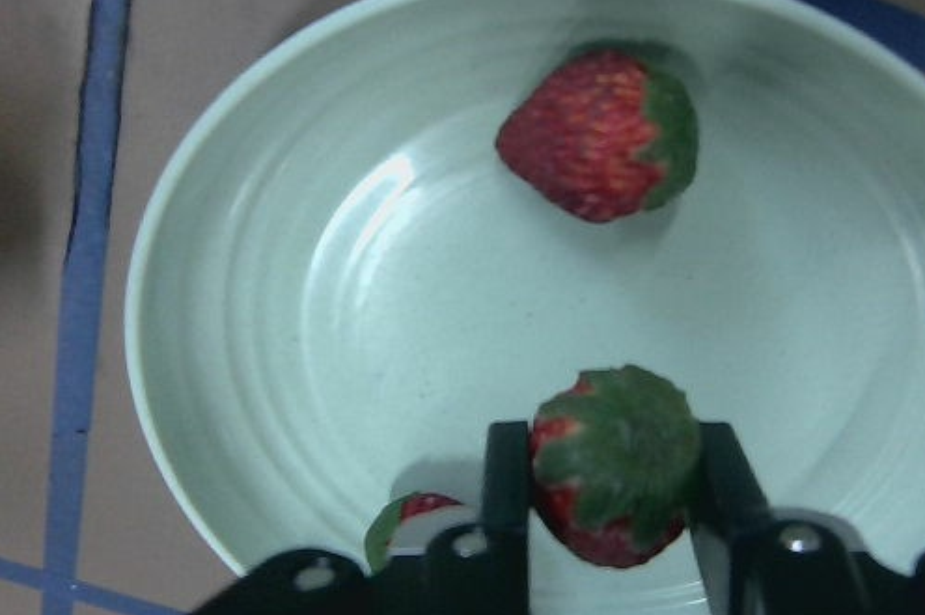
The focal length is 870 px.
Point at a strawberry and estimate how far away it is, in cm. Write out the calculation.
Position in the image: (616, 466)
Endpoints: (608, 369), (628, 568)
Apparent size = sqrt((628 - 608)**2 + (568 - 369)**2) = 200 px
Real size ~ 3.1 cm
Distance from the camera = focal length * real size / apparent size = 870 * 3.1 / 200 = 13.5 cm
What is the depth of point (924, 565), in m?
0.11
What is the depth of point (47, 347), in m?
0.22
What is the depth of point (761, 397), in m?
0.21
